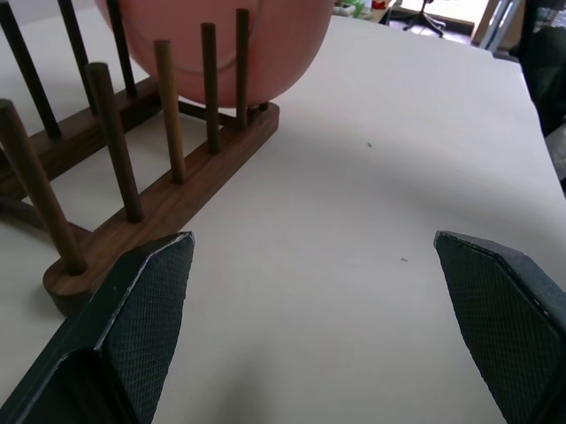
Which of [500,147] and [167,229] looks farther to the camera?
[500,147]

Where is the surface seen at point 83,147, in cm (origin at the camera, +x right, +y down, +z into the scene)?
(-13.6, -4.6, 23.6)

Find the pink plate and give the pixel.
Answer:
(221, 44)

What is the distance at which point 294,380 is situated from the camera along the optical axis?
0.14m

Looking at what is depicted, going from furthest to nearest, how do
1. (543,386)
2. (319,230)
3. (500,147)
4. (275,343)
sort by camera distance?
(500,147) > (319,230) > (275,343) > (543,386)

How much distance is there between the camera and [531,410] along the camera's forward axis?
0.06 meters

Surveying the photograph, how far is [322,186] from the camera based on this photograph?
0.24 m

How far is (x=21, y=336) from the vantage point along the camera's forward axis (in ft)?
0.47

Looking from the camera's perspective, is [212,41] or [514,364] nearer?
[514,364]

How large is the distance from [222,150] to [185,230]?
0.06 m

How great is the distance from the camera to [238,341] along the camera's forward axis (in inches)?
5.94

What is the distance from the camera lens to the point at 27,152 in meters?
0.12

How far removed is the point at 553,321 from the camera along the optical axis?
5.9 cm

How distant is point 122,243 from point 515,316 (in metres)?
0.16

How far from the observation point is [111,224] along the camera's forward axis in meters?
0.17

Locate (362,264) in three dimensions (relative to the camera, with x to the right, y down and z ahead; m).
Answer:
(0.044, 0.028, 0.193)

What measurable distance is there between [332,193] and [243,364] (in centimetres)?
13.1

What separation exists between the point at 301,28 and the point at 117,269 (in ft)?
0.64
